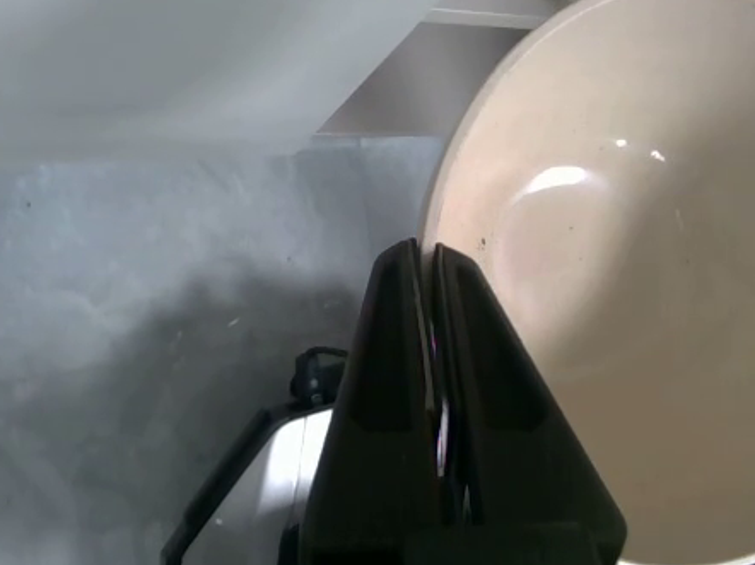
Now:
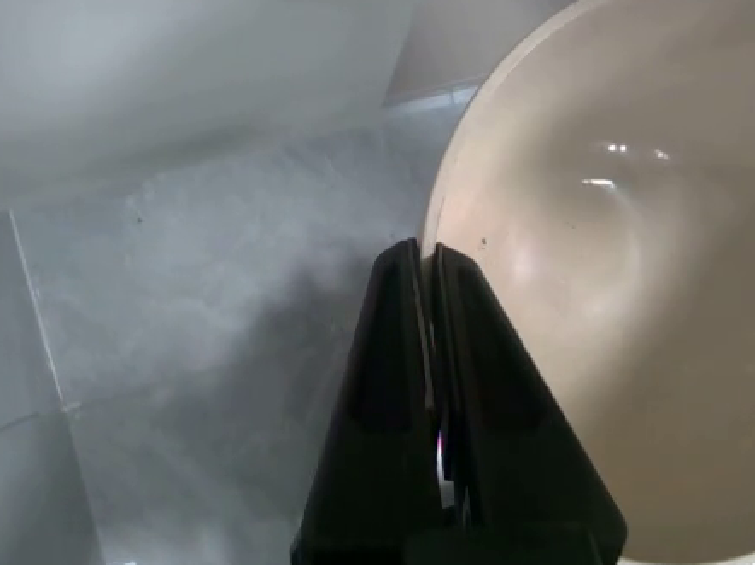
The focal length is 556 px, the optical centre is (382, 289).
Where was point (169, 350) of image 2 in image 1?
[41, 344]
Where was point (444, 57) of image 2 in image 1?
[366, 108]
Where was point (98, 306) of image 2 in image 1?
out of view
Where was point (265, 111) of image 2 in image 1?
[205, 131]
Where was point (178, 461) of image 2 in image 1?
[31, 463]
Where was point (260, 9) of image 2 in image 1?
[247, 57]
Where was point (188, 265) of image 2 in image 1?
[76, 258]
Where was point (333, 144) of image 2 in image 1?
[246, 163]
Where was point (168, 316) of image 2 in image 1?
[45, 308]
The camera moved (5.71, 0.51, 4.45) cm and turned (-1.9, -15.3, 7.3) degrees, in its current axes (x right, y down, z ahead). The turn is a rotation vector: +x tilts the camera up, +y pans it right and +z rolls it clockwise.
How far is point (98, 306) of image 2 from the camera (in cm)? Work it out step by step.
Same point in image 1: out of view, so can't triangulate
Depth ≈ 66.3 cm
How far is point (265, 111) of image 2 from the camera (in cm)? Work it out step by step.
Same point in image 1: (205, 131)
Lens distortion: small
With the camera's turn undone = (205, 131) rotated by (1.9, 15.3, -7.3) degrees = (339, 133)
Parallax in x = 339 − 265 = 74 px
Pixels from centre = 339 − 382 = -43 px
Depth = (focal length × move right − pixels from centre × move ahead) ÷ parallax = (556 × 5.71 − (-43) × 4.45) ÷ 74 = (3174.76 − (-191.35)) ÷ 74 = 3366.11 ÷ 74 = 45.5 cm
